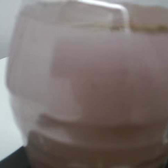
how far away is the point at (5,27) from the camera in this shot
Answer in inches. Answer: 16.8 inches
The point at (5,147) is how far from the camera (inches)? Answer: 8.1 inches
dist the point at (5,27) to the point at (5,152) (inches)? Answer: 12.9 inches
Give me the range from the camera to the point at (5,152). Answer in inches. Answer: 7.8 inches
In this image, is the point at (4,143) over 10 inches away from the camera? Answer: no
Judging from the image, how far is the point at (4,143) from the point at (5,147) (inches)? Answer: 0.3 inches
